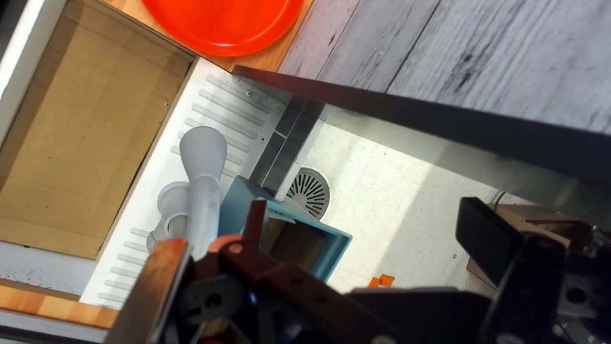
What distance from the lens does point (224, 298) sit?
114 millimetres

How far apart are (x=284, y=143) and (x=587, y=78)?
0.29 meters

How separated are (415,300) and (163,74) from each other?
1.500ft

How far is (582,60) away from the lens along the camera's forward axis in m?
0.12

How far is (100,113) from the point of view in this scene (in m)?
0.45

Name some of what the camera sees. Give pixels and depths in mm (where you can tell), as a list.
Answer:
- plate (224, 24): 373 mm
- faucet (202, 191)

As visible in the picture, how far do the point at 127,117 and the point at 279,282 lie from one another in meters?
0.45

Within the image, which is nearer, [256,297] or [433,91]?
[256,297]

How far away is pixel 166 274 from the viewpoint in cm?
9.9

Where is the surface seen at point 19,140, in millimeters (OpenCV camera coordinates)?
(-342, -38, 421)

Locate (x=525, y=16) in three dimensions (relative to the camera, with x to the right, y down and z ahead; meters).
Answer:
(0.093, -0.065, 0.148)

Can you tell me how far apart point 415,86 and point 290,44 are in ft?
0.82

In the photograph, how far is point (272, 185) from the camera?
367mm

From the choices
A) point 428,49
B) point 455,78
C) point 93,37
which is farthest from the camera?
point 93,37

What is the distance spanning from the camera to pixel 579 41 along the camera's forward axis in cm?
12.5

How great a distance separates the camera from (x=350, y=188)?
113.1 centimetres

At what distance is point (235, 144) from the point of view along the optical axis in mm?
419

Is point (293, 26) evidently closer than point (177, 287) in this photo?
No
